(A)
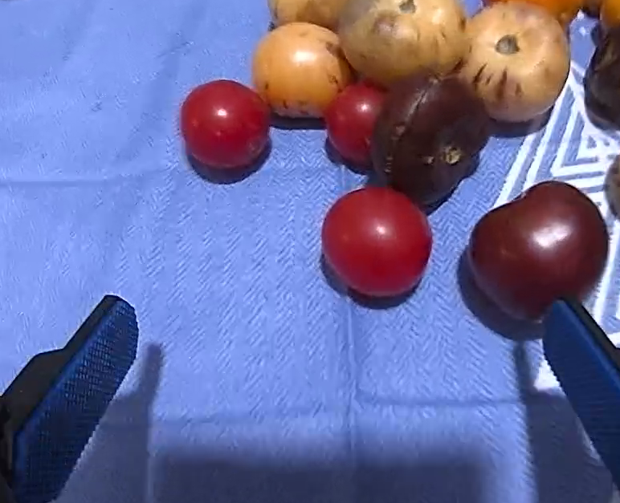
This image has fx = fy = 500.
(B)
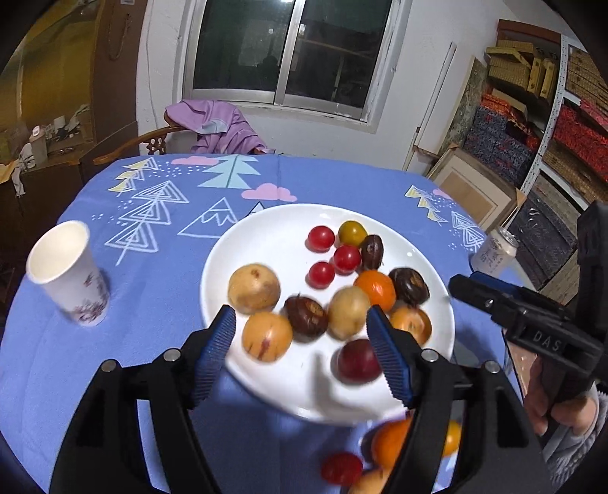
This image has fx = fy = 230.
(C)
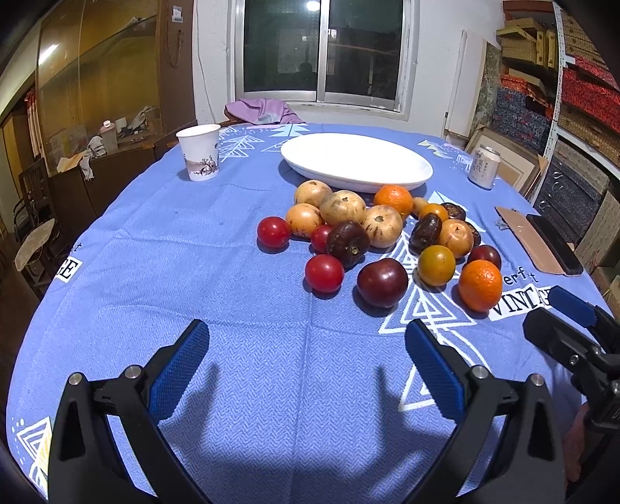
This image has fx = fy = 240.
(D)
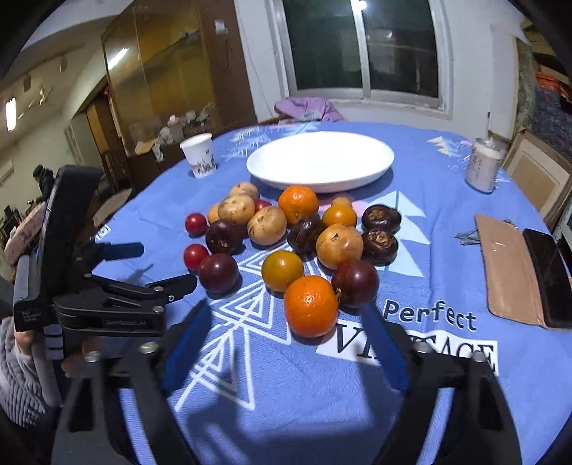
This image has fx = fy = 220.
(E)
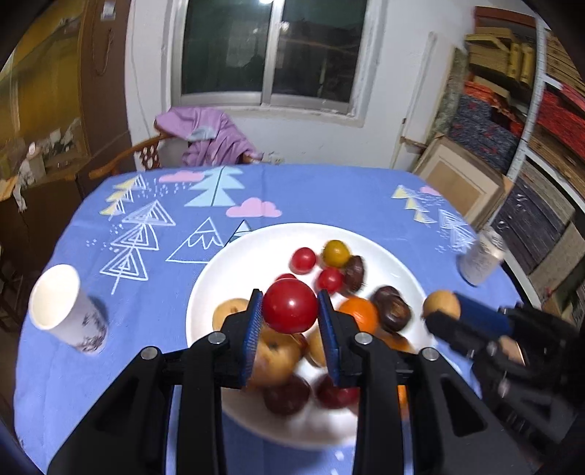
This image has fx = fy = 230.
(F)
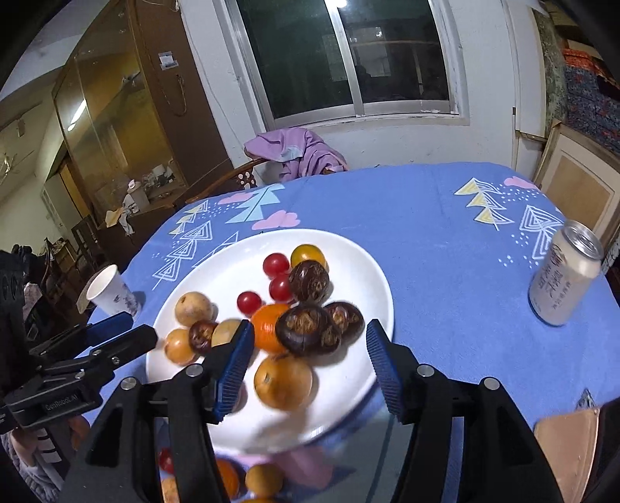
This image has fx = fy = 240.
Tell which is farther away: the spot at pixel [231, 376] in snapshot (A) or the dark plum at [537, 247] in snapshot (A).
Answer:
the spot at pixel [231, 376] in snapshot (A)
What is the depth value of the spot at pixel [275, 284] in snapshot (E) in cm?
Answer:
11.6 centimeters
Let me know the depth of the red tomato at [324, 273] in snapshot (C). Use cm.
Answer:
18.0 centimeters
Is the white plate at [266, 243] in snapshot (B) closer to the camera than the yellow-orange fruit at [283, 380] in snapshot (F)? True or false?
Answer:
false
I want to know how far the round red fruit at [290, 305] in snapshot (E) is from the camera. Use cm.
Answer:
10.6 centimeters
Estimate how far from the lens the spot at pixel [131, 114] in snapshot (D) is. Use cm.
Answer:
128.2 centimeters
